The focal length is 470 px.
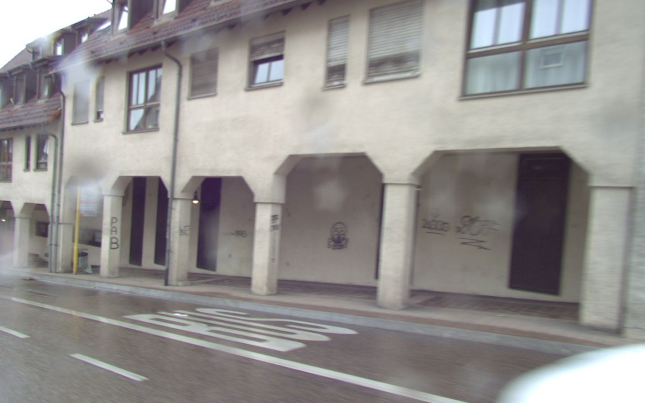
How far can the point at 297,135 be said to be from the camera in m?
10.8

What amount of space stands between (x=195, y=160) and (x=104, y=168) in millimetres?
4698

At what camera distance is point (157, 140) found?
45.0 ft

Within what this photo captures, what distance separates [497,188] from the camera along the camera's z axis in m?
11.3

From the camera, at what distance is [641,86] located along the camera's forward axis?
24.3 feet

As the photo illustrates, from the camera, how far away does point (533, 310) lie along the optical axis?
9.25 metres

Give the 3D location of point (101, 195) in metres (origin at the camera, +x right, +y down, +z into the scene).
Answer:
(-9.17, -0.25, 18.45)

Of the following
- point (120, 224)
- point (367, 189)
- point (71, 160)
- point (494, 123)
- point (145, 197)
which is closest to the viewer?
point (494, 123)

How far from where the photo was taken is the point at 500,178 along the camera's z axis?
1130 centimetres

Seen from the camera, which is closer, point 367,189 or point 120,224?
point 367,189

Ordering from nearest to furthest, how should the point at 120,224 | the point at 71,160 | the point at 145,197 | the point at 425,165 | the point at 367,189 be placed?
the point at 425,165 → the point at 367,189 → the point at 120,224 → the point at 71,160 → the point at 145,197

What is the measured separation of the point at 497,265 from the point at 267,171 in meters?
5.76

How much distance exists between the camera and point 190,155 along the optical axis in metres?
12.9

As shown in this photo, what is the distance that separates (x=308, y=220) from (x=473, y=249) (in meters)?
4.81

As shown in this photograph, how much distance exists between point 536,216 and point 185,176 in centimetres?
886

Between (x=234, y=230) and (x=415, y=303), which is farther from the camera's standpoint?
(x=234, y=230)

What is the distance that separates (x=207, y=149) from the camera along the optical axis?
12.4 metres

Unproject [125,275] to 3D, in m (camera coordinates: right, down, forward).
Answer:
(-7.47, 2.74, 16.89)

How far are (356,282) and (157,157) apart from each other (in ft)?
22.7

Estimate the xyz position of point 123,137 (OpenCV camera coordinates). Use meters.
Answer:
(-6.50, -2.04, 14.73)

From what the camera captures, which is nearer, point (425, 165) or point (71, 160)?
point (425, 165)

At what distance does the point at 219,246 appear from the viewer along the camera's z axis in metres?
16.2

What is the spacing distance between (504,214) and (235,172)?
6.48m
